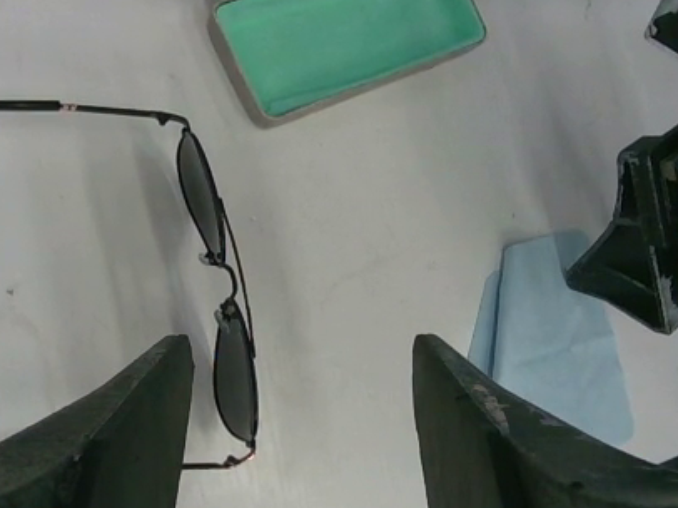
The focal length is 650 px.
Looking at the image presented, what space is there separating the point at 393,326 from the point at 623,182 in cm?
13.4

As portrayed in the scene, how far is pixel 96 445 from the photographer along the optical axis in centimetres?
8.3

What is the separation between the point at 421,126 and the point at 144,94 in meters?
0.158

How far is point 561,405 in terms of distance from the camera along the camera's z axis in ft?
1.294

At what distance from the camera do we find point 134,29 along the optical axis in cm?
31.5

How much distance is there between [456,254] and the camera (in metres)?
0.377

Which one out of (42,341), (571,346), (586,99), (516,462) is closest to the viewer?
(516,462)

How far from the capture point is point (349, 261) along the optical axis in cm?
34.6

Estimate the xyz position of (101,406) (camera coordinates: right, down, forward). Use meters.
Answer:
(-0.036, 0.023, 0.098)

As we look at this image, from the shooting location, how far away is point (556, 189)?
0.419m

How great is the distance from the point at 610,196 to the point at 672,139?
141mm

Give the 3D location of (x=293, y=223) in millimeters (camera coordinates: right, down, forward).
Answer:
(-24, -16, 335)

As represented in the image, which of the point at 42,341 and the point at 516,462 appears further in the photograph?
the point at 42,341

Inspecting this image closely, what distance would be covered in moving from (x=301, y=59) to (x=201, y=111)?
65 millimetres

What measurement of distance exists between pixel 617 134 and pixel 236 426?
32.7cm

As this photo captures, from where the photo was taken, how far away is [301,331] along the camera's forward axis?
328 millimetres

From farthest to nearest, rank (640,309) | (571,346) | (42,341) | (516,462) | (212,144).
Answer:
1. (571,346)
2. (640,309)
3. (212,144)
4. (42,341)
5. (516,462)

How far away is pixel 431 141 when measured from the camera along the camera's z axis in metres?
0.383

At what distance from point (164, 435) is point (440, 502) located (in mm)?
51

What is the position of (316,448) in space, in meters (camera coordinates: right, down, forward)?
(-0.011, 0.097, 0.322)

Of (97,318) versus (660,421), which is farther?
(660,421)

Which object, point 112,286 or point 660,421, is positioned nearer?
point 112,286

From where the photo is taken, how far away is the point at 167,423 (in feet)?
0.390
